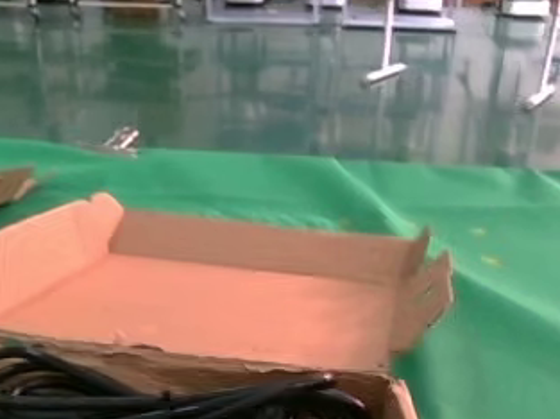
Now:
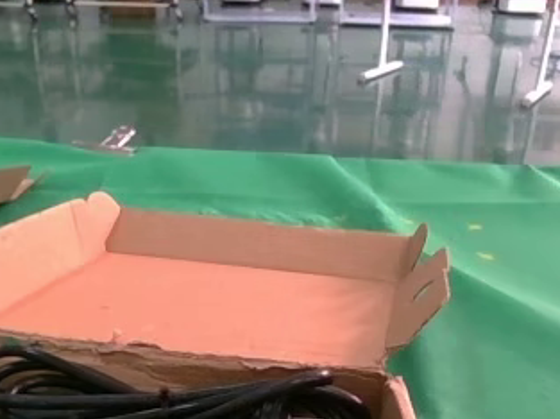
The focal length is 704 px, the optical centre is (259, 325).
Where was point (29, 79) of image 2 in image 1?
[32, 79]
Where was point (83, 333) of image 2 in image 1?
[85, 335]
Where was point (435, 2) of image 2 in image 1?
[438, 5]
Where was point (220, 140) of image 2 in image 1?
[223, 141]
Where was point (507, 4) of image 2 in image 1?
[510, 7]
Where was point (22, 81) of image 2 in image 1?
[25, 81]
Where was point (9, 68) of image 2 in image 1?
[12, 68]
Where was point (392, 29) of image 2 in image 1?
[395, 31]
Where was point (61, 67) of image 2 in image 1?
[64, 67]
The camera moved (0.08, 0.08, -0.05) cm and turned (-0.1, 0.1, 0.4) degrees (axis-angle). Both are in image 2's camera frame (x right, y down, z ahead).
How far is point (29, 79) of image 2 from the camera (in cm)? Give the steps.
Same point in image 1: (32, 79)
Lens distortion: small
Without the rotation = (32, 79) rotated by (0.1, -0.1, -0.4) degrees = (29, 79)
Shift in x = 29 - 29 = 0 px, too small to triangulate
Depth: about 376.2 cm
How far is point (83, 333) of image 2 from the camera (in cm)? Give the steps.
Same point in image 1: (85, 335)
Lens distortion: small
Without the rotation = (85, 335) rotated by (0.1, -0.1, -0.4) degrees = (84, 335)
Shift in y = 335 - 333 = 2 px, too small to triangulate
Depth: about 38.9 cm
